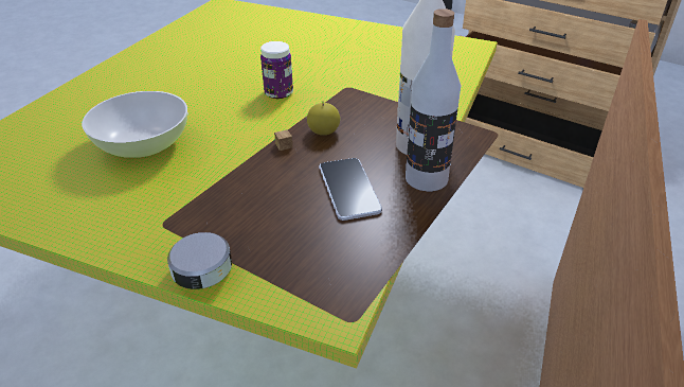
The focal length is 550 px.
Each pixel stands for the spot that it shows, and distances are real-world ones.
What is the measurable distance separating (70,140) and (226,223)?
1.351 ft

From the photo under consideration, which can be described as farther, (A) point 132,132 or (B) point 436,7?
(A) point 132,132

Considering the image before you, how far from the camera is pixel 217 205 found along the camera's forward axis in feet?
3.01

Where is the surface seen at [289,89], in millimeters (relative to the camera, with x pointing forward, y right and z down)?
(1187, -113, -225)

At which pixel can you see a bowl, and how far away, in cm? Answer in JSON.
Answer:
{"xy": [137, 123], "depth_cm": 109.2}

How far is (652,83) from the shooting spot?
3.337 ft

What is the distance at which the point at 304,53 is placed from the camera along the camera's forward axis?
137.2cm

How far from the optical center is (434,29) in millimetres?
789

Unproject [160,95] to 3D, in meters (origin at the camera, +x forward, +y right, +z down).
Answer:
(1.088, -0.356, -0.192)

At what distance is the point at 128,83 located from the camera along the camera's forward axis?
1.25 meters

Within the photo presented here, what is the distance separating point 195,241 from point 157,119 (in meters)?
0.40

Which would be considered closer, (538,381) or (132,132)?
(132,132)

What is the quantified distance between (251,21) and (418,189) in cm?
85.0

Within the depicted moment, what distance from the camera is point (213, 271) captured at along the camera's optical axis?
76.3 cm

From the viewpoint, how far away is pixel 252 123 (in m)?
1.11

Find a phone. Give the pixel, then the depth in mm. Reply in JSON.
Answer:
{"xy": [349, 189], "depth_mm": 933}

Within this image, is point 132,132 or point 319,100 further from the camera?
point 319,100

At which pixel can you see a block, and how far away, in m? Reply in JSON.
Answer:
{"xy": [283, 140], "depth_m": 1.027}

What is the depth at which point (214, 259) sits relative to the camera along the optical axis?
77.3 cm

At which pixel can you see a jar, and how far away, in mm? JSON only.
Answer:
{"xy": [276, 69], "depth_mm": 1142}

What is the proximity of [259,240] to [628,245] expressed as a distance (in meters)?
0.56
